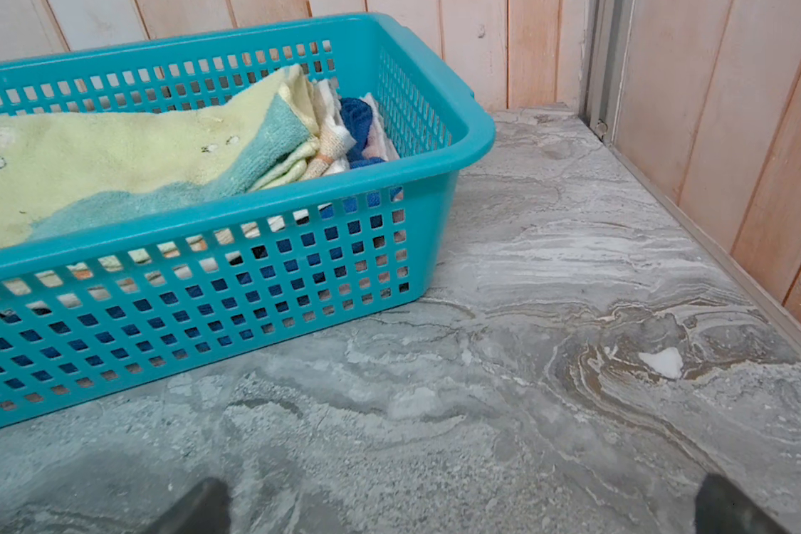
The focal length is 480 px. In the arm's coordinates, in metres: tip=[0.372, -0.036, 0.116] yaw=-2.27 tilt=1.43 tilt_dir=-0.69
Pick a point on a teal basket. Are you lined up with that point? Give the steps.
Teal basket: at (438, 226)
Going straight down, the gripper lands: below the image
Gap right in the image ~ -0.011 m
Gap up in the image ~ 0.155 m
Image right, in the arm's axes = (cos(yaw), sin(yaw)) = (cos(-2.27), sin(-2.27)) = (-0.644, -0.765)
Image up, in the arm's axes = (-sin(yaw), cos(yaw)) = (0.765, -0.644)
Move = gap right * image right + gap up * image up = -0.011 * (-0.644, -0.765) + 0.155 * (0.765, -0.644) = (0.126, -0.091) m
Goal = tip + move = (0.372, -0.036) + (0.126, -0.091) = (0.498, -0.127) m
Length of the move = sqrt(0.126**2 + (-0.091)**2) = 0.155 m
Lined up (within 0.02 m)? 0.155 >= 0.02, so no
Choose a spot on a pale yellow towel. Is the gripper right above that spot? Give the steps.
Pale yellow towel: at (31, 165)
Going straight down, the gripper lands: below the image
Gap right in the image ~ -0.253 m
Gap up in the image ~ 0.206 m
Image right, in the arm's axes = (cos(yaw), sin(yaw)) = (cos(-2.27), sin(-2.27)) = (-0.644, -0.765)
Image up, in the arm's axes = (-sin(yaw), cos(yaw)) = (0.765, -0.644)
Move = gap right * image right + gap up * image up = -0.253 * (-0.644, -0.765) + 0.206 * (0.765, -0.644) = (0.321, 0.061) m
Goal = tip + move = (0.372, -0.036) + (0.321, 0.061) = (0.693, 0.025) m
Length of the move = sqrt(0.321**2 + 0.061**2) = 0.327 m
Lined up (within 0.02 m)? 0.327 >= 0.02, so no
